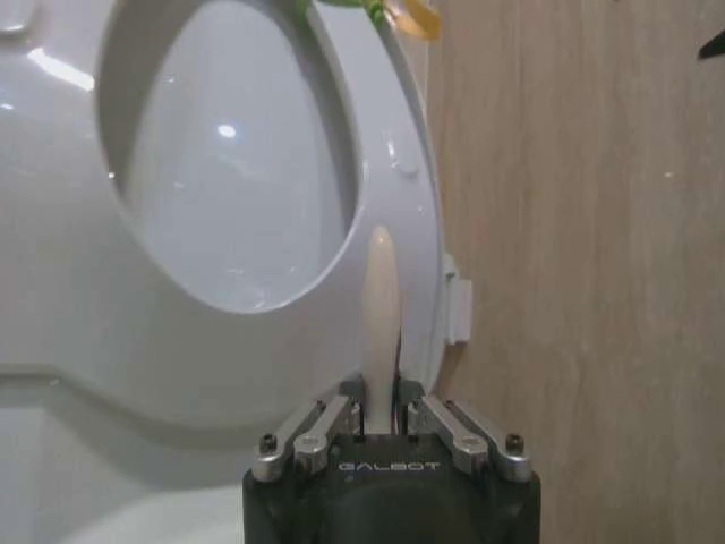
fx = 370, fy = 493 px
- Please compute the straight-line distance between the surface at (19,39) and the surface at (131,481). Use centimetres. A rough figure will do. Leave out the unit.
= 23
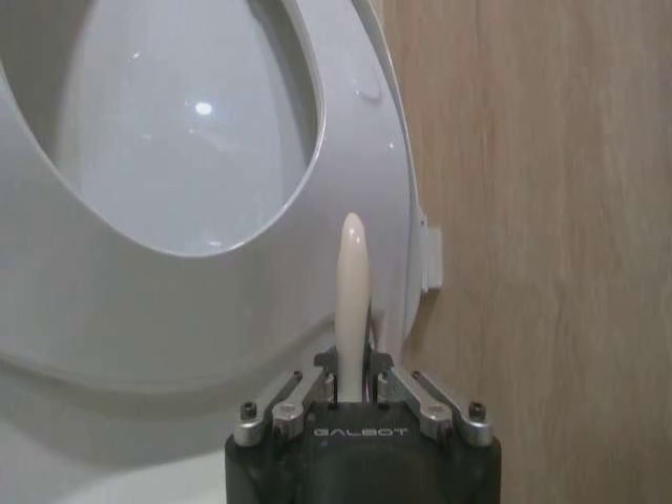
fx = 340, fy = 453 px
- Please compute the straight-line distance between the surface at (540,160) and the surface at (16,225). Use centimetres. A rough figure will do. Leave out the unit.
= 56
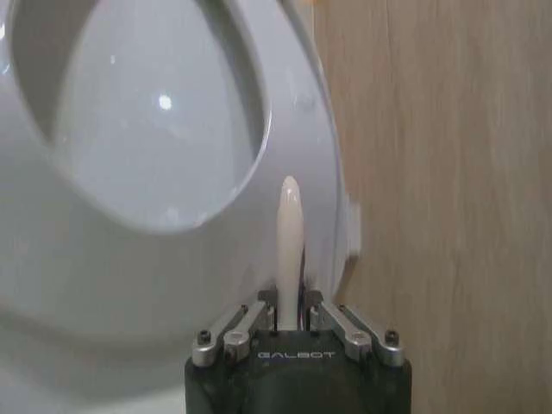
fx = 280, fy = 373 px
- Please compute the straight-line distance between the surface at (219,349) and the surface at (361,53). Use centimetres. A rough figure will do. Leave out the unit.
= 70
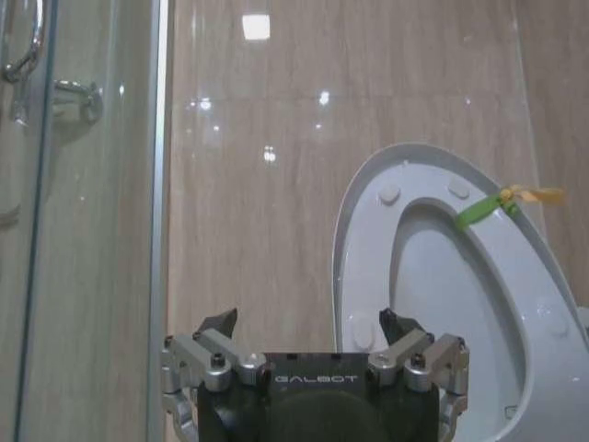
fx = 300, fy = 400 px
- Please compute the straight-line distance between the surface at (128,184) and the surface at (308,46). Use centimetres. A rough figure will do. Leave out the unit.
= 60
